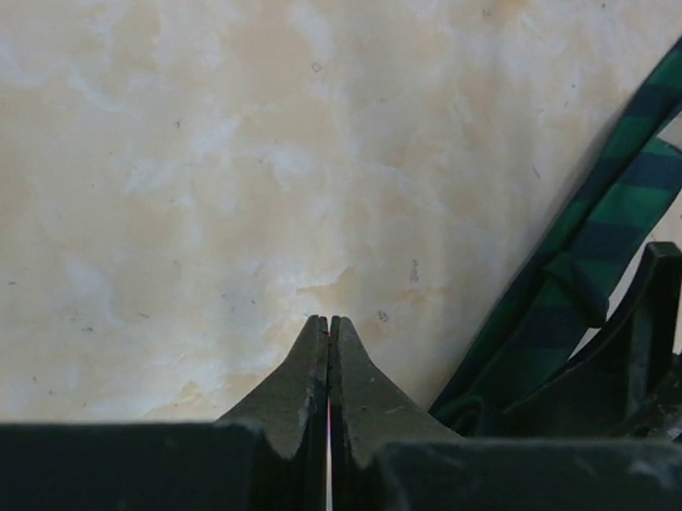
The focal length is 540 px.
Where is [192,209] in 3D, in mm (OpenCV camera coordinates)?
(-56, -17, 203)

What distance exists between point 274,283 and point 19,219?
0.093m

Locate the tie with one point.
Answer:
(604,230)

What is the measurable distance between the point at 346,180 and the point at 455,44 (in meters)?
0.090

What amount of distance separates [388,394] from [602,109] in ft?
0.896

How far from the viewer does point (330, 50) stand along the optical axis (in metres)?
0.229

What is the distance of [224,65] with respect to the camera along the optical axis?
20.9 centimetres

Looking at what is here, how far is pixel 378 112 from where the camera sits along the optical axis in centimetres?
24.0

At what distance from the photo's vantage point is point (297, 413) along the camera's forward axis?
83 mm

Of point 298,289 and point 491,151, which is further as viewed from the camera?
point 491,151

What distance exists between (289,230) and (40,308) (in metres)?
0.094

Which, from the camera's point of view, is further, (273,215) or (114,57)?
(273,215)

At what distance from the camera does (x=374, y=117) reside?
0.239 meters

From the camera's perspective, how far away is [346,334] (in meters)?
0.131

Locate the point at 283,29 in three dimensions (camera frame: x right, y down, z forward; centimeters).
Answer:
(-2.4, -9.2, 22.0)

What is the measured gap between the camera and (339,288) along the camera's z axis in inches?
9.05

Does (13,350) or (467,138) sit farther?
(467,138)

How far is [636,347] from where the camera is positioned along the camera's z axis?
0.216m
